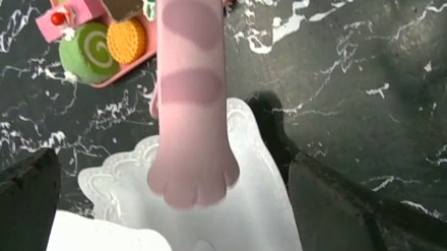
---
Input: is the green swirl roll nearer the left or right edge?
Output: Left.
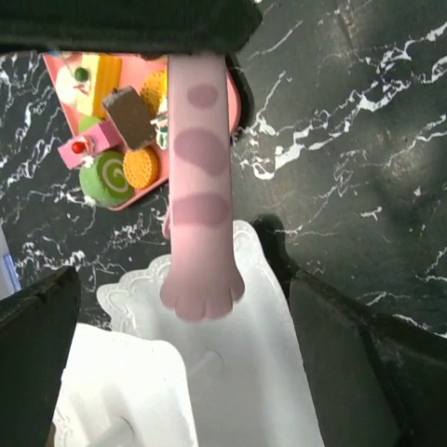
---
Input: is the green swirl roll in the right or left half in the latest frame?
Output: Left.
